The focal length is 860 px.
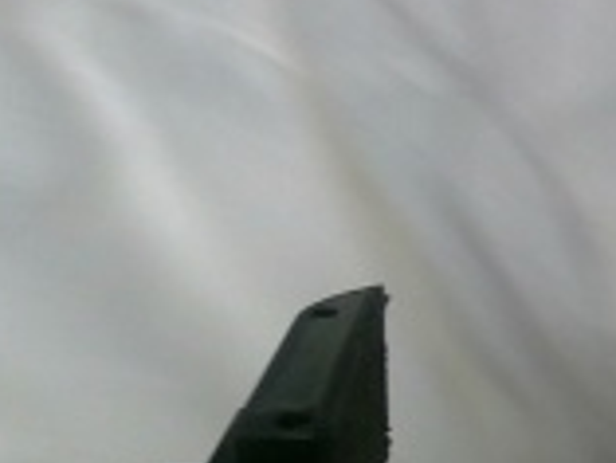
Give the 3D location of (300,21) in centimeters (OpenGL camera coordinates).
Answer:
(-0.1, 5.9, -25.5)

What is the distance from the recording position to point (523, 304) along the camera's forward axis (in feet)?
0.609

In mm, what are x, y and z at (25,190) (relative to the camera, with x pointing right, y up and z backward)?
(-66, 9, -223)

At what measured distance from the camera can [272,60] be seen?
245 millimetres

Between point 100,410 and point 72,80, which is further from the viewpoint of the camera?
point 72,80

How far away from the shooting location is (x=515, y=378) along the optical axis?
0.571ft

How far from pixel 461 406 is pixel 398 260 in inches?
1.58

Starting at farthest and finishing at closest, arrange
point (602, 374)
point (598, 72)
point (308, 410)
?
point (598, 72)
point (602, 374)
point (308, 410)

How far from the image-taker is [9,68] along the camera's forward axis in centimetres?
25.3

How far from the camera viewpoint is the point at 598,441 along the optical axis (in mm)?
163

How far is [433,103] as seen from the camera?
0.753ft

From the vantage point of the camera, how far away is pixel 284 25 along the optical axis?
25.5 centimetres

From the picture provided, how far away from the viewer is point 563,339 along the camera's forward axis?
0.586 feet

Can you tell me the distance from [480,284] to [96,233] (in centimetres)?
9.0

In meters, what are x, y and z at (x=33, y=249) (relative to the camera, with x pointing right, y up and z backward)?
(-0.062, -0.005, -0.212)

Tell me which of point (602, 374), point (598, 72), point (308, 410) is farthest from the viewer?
point (598, 72)

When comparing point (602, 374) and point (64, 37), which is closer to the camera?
point (602, 374)

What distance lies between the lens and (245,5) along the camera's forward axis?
0.261m

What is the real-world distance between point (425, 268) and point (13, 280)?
93mm

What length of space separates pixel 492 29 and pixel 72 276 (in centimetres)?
13.2

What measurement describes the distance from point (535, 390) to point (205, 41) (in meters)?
0.138
